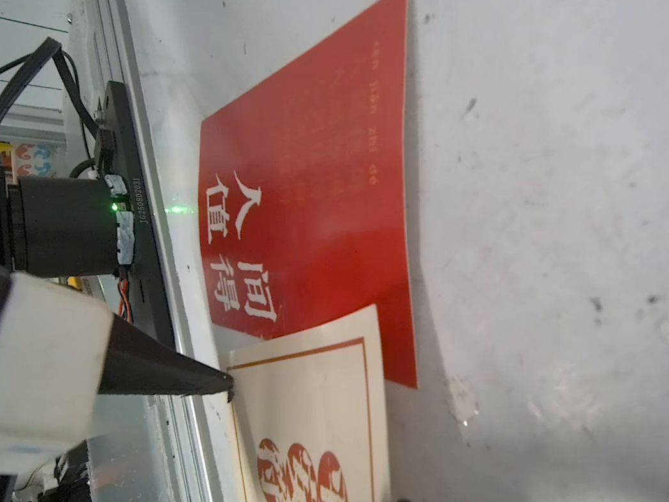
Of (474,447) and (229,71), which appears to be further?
(229,71)

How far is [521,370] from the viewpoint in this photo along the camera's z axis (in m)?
0.080

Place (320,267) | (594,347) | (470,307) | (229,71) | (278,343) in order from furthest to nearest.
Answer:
1. (229,71)
2. (278,343)
3. (320,267)
4. (470,307)
5. (594,347)

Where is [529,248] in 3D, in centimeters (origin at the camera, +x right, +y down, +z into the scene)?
(3.7, 0.0, 7.8)

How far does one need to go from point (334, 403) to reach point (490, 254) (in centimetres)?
7.0

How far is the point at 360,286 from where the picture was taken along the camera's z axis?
12.0cm

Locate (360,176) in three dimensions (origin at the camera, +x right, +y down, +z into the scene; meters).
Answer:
(0.007, -0.018, 0.116)

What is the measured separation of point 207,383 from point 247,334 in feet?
0.092

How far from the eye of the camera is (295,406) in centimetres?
15.1

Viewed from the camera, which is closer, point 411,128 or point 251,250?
point 411,128

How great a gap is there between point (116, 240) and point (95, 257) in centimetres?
1.6

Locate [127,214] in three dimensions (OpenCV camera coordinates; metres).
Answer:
(-0.131, -0.021, 0.293)

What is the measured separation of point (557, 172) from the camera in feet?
0.240

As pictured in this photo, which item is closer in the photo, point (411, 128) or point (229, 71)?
point (411, 128)

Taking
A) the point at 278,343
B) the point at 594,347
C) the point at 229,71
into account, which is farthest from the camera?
the point at 229,71

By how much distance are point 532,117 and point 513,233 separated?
0.79 inches

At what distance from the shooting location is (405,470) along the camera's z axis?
108 mm

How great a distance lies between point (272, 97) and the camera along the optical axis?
154 millimetres

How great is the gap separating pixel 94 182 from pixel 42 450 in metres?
0.248

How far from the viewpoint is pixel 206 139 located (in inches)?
8.13

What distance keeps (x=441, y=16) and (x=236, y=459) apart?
19.0 cm

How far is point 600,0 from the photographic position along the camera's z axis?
0.067 meters

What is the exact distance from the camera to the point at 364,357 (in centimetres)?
11.7
